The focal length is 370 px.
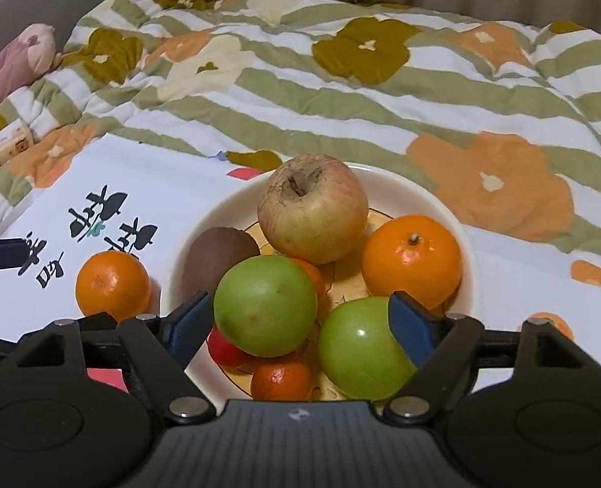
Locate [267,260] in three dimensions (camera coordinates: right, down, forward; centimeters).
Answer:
(-1.7, 0.8, 18.8)

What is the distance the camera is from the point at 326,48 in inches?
32.06

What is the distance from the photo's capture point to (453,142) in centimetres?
58.7

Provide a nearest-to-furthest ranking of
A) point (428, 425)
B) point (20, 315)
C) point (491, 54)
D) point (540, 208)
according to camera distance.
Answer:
point (428, 425) → point (20, 315) → point (540, 208) → point (491, 54)

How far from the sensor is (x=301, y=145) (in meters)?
0.65

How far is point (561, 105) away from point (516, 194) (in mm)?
248

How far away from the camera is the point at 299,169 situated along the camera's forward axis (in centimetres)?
23.7

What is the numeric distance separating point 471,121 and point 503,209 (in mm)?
199

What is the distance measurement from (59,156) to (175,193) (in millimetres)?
642

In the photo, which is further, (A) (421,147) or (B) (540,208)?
(A) (421,147)

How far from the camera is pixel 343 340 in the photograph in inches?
7.19

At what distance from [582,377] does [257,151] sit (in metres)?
0.66

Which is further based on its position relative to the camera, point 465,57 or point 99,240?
point 465,57

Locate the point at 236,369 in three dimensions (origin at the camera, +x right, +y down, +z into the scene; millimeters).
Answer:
(-39, 78, 221)

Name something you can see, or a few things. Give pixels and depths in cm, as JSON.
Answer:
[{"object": "russet apple", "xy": [313, 209], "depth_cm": 21.9}]

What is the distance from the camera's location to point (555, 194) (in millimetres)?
471

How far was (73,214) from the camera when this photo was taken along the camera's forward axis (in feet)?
1.12

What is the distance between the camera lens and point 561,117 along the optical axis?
52.8 cm
